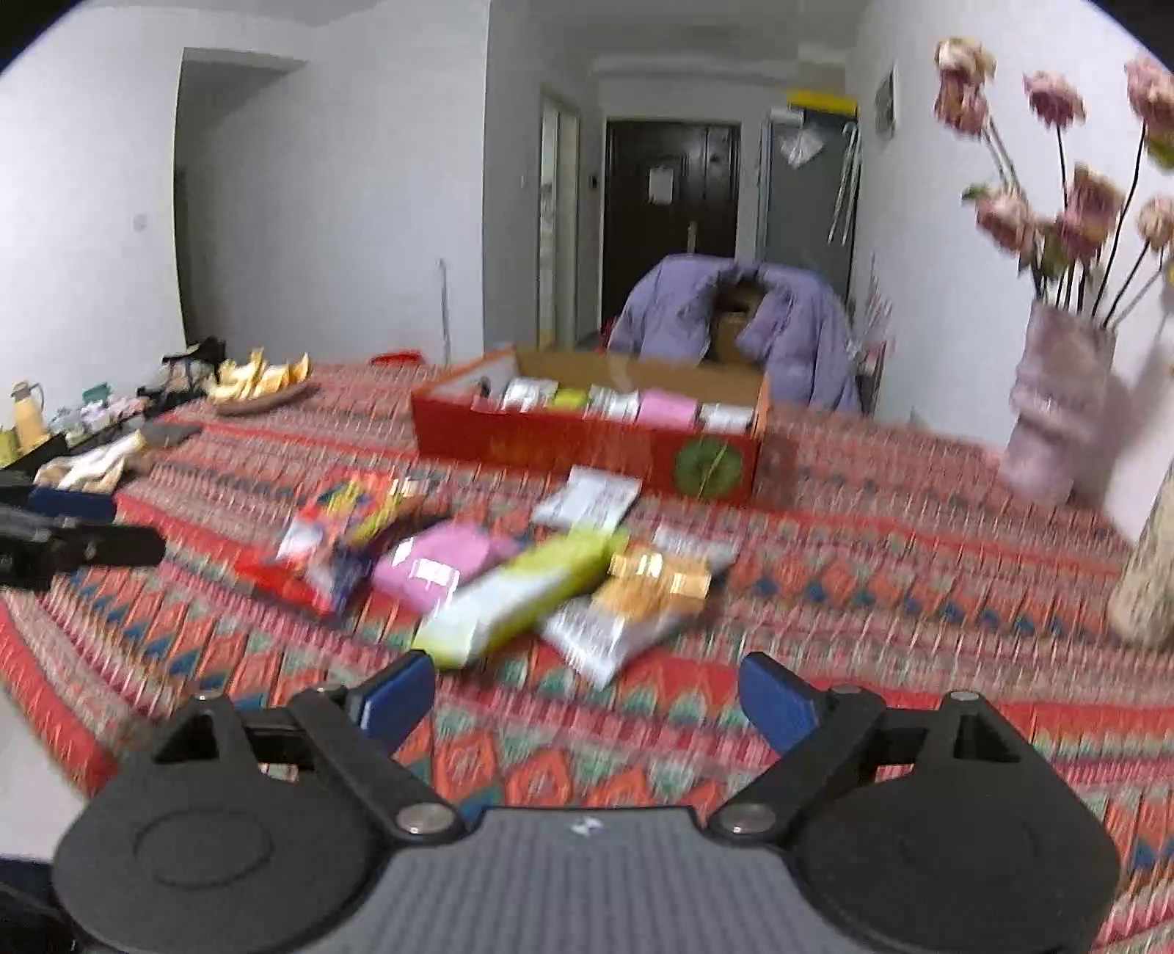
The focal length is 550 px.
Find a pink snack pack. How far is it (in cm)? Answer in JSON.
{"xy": [679, 405], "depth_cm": 60.7}
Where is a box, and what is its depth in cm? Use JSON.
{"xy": [695, 465], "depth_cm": 43.8}
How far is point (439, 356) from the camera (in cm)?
302.4
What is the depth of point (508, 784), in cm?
22.1
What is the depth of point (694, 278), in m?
1.241
